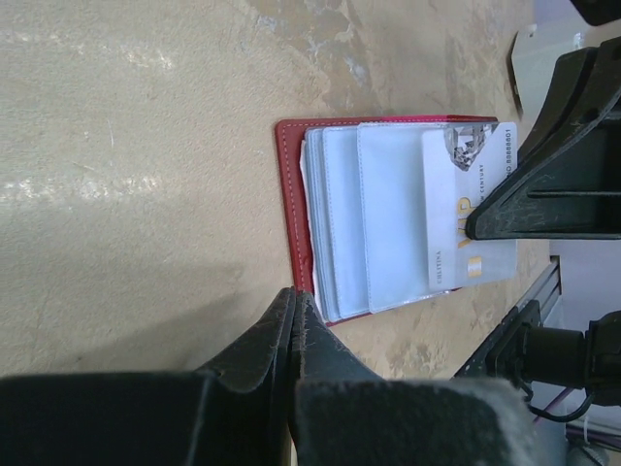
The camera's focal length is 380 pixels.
Q1. Let me check the distance from the spot at (85,219) to the spot at (352,47).
(A) 32.3 inches (B) 15.0 inches (C) 7.0 inches (D) 69.3 inches
A1. C

Q2. Camera-to-spot at (221,80) range?
(A) 4.2 inches (B) 12.4 inches (C) 8.7 inches (D) 6.1 inches
A2. D

Q3. What's the length of the vector from the spot at (221,80) to the spot at (177,113)?
(A) 2.2 inches (B) 0.3 inches (C) 1.1 inches (D) 0.5 inches
A3. C

Q4. What depth does the camera see the spot at (85,219) at?
(A) 2.2 inches (B) 4.5 inches
A4. B

